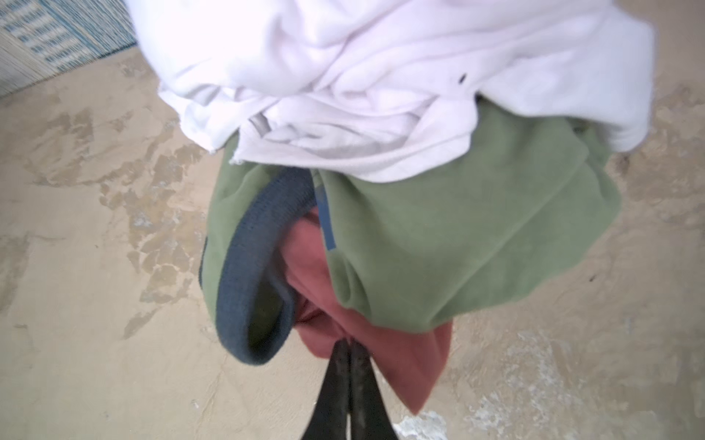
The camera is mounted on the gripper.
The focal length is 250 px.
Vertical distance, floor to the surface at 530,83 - 105 mm
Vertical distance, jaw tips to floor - 82 mm
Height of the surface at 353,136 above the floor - 104 mm
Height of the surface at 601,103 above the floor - 96 mm
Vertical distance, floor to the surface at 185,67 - 132 mm
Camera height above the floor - 185 mm
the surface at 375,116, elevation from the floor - 107 mm
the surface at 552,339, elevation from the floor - 0 mm
